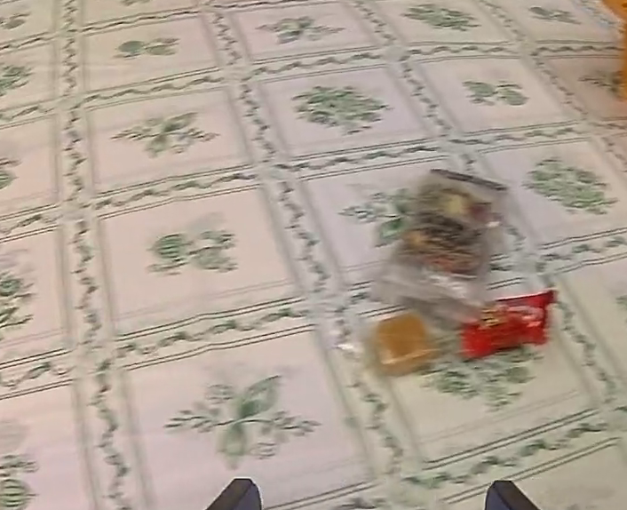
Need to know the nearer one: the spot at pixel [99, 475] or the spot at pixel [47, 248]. The spot at pixel [99, 475] sits closer.
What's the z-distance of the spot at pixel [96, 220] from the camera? The depth is 12.1 inches.
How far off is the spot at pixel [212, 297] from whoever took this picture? Maybe 11.1 inches.
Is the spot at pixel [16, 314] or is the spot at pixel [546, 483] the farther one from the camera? Looks like the spot at pixel [16, 314].
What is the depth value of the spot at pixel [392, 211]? 12.7 inches, roughly.
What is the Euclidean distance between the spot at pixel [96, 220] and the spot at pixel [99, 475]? About 5.1 inches, straight-line.
